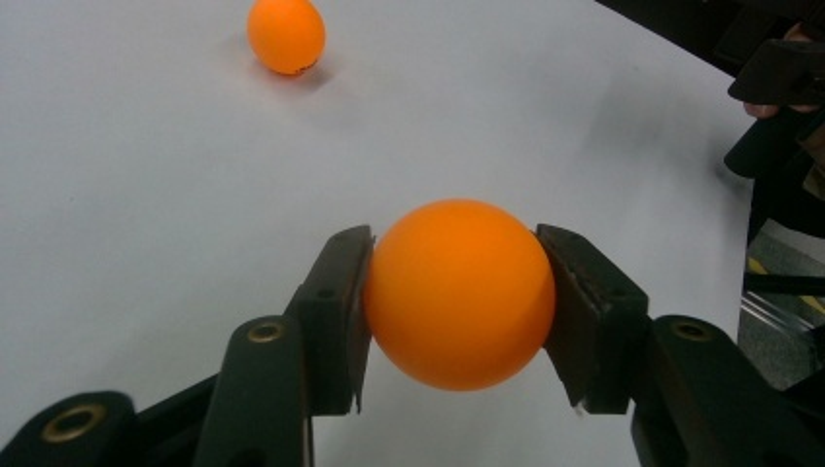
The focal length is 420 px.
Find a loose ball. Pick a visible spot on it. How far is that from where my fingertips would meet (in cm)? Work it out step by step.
Where the fingertips would meet: pixel (448, 261), depth ~ 11.4 cm
Loose ball: pixel (286, 35), depth ~ 20.9 cm
Forward = object depth - fingertip depth = 20.9 - 11.4 = 9.5 cm
Right of the fingertips ~ -7.2 cm
Down from the fingertips ~ -10.6 cm
Straight-line distance = sqrt(forward**2 + right**2 + down**2) = sqrt(9.5**2 + (-7.2)**2 + (-10.6)**2) = 16.0 cm
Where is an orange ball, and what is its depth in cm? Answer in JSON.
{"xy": [458, 292], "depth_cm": 6.8}
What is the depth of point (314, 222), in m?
0.187
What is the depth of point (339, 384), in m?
0.073
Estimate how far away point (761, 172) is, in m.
0.275
